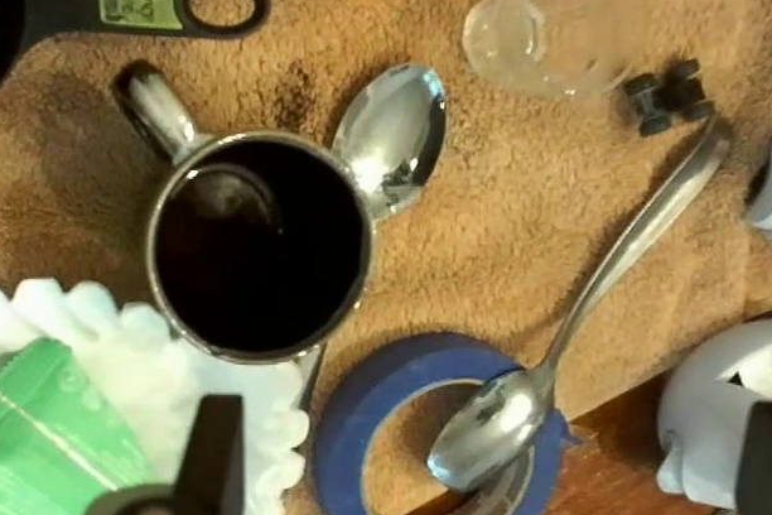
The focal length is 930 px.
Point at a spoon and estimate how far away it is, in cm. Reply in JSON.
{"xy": [394, 121], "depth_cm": 35.5}
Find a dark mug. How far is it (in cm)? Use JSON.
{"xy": [260, 229], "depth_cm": 35.6}
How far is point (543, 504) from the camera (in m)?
0.41
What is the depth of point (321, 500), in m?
0.39
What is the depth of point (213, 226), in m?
0.35
